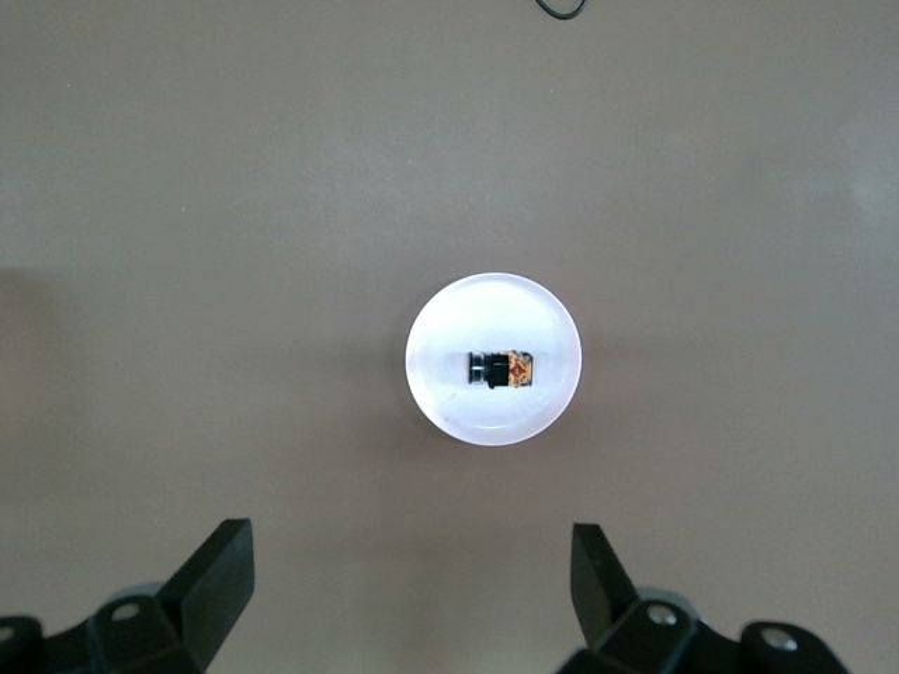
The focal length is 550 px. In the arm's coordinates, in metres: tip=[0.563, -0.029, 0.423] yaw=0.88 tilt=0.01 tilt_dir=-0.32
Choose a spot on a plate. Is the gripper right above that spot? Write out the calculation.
Plate: at (490, 309)
Spot straight below the gripper: (438, 346)
Error right in the image ≈ 0.057 m
Error up in the image ≈ 0.039 m
Image right, in the arm's axes = (cos(yaw), sin(yaw)) = (cos(0.88), sin(0.88)) = (0.637, 0.771)
Image up, in the arm's axes = (-sin(yaw), cos(yaw)) = (-0.771, 0.637)
Move = error right · image right + error up · image up = 0.057 · (0.637, 0.771) + 0.039 · (-0.771, 0.637) = (0.006, 0.069) m
New position = tip + move = (0.563, -0.029) + (0.006, 0.069) = (0.569, 0.040) m
Length of the move = √(0.006² + 0.069²) = 0.069 m
Lined up (within 0.02 m)? 0.069 ≥ 0.02, so no
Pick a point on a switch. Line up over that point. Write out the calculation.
Switch: at (502, 369)
Spot straight below the gripper: (438, 346)
Error right in the image ≈ 0.066 m
Error up in the image ≈ -0.022 m
Image right, in the arm's axes = (cos(yaw), sin(yaw)) = (cos(0.88), sin(0.88)) = (0.637, 0.771)
Image up, in the arm's axes = (-sin(yaw), cos(yaw)) = (-0.771, 0.637)
Move = error right · image right + error up · image up = 0.066 · (0.637, 0.771) + (-0.022) · (-0.771, 0.637) = (0.059, 0.037) m
New position = tip + move = (0.563, -0.029) + (0.059, 0.037) = (0.622, 0.008) m
Length of the move = √(0.059² + 0.037²) = 0.070 m
Lined up to begin with (within 0.02 m)? 0.070 ≥ 0.02, so no
